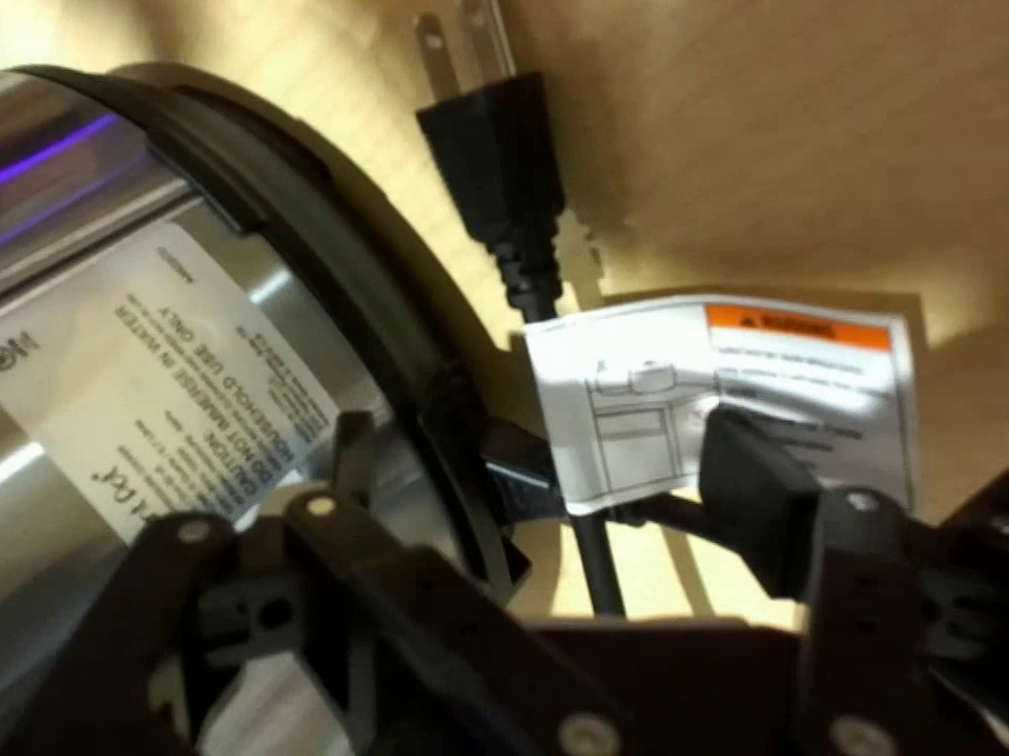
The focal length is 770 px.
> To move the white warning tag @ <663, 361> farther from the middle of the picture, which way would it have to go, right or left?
right
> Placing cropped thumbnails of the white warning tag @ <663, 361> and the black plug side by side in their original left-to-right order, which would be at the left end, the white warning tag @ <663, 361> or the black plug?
the black plug
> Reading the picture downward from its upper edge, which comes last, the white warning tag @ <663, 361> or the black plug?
the white warning tag
